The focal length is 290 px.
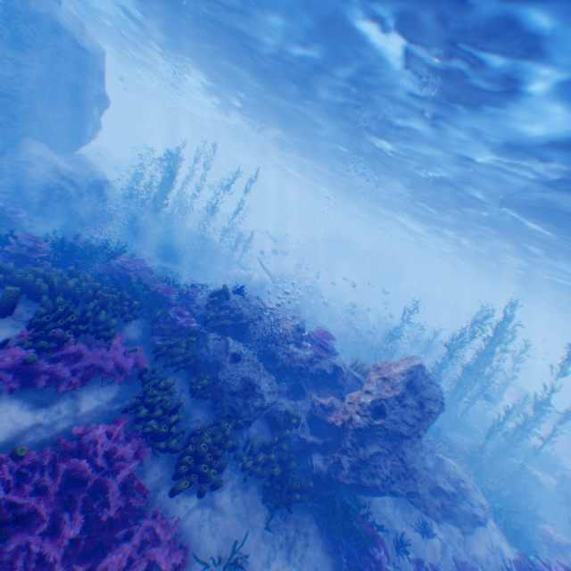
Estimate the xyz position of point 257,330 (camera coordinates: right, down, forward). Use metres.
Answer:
(-1.02, 1.64, 10.40)

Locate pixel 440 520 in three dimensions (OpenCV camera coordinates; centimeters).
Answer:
(457, 695, 844)

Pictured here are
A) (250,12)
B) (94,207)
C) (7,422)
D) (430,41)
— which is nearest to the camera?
(7,422)

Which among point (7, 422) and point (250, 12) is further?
point (250, 12)

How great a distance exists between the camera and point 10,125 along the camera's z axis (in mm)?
14828

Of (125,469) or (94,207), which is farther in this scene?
(94,207)

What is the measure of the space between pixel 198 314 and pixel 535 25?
11.5 metres

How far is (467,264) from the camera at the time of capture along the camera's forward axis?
37062 mm

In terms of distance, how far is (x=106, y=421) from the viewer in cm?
605

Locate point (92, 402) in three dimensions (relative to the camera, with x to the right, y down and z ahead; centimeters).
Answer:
(-415, 252, 614)

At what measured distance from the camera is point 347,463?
24.6 feet

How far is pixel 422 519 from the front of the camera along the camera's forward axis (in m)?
8.12

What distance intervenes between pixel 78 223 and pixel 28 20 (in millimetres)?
9583

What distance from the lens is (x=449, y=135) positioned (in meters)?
12.1

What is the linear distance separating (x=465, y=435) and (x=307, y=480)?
574 inches

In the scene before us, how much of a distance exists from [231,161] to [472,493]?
83.3m

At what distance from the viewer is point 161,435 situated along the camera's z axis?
624 cm

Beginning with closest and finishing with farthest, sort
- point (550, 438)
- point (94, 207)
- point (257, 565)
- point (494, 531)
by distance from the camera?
point (257, 565) < point (494, 531) < point (94, 207) < point (550, 438)

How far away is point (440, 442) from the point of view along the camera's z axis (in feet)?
45.5

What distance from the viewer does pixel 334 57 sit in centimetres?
1127

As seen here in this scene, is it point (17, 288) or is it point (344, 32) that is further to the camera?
point (344, 32)

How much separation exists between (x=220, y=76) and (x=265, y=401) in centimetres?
2201

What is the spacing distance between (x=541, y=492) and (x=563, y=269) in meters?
14.3
